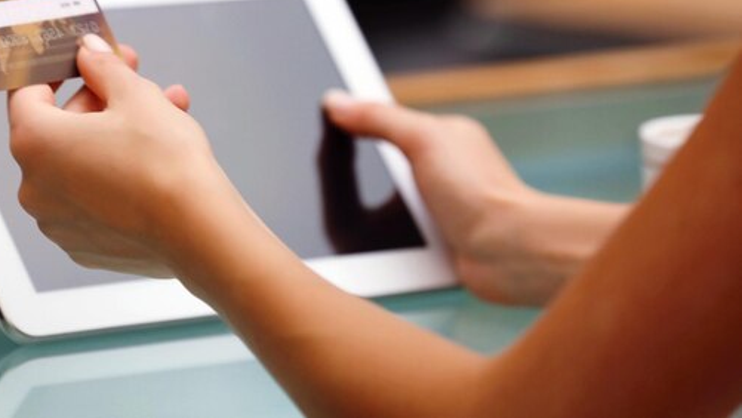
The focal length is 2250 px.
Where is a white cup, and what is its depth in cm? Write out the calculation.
Pixel: (662, 143)
Opposite edges: (643, 188), (695, 113)
Span in pixels = √((695 − 643)² + (188 − 113)²) = 91 px
True span ≈ 4.6 cm
Distance from the camera = focal length × true span ÷ span in pixels = 2250 × 4.6 ÷ 91 = 113.7 cm
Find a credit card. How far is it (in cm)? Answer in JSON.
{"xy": [14, 20], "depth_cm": 93.7}
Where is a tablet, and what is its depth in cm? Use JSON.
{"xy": [242, 113], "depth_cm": 109.8}
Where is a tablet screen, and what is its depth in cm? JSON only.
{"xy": [240, 125], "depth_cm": 109.1}
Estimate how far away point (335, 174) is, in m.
1.099
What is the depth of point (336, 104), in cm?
112.0
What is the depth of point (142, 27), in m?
1.112
